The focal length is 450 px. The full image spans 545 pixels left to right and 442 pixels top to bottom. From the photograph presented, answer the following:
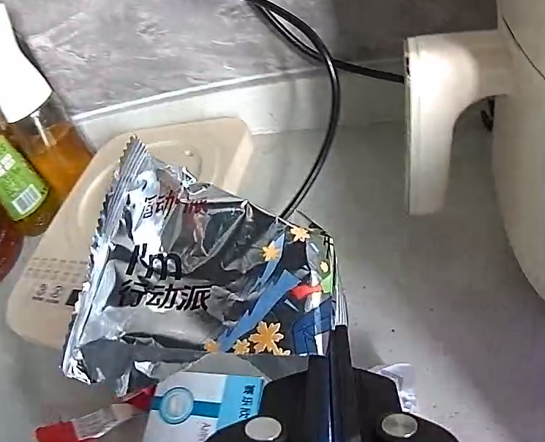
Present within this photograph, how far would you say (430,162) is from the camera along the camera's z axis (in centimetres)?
23.0

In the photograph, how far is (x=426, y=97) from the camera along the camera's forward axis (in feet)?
0.655

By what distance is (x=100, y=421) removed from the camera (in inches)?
9.58

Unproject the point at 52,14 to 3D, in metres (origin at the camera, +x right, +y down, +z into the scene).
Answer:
(-0.212, -0.192, 0.356)

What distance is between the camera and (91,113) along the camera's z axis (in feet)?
1.439

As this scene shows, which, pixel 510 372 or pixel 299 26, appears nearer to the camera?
pixel 510 372

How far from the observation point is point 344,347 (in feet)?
0.340

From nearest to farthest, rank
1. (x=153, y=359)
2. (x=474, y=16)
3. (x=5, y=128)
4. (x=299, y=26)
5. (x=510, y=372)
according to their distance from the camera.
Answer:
(x=153, y=359) < (x=510, y=372) < (x=299, y=26) < (x=474, y=16) < (x=5, y=128)

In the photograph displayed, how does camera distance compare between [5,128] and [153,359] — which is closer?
[153,359]

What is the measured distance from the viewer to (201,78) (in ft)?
1.283

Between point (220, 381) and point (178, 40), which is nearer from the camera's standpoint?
point (220, 381)

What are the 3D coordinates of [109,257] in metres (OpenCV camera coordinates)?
(-0.047, 0.010, 0.122)

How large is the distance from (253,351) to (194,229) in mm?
39

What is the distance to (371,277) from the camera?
0.272m

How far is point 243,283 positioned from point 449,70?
143mm

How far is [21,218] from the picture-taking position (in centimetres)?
39.5

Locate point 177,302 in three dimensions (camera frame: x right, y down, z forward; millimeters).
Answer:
(-25, 21, 115)

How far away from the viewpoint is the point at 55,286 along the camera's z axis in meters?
0.312

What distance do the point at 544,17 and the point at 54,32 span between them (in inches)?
15.99

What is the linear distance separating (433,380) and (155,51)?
1.129 ft

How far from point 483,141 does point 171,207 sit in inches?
11.09

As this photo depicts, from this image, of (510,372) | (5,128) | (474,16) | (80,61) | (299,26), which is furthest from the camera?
(80,61)

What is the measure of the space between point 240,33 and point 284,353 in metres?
0.311
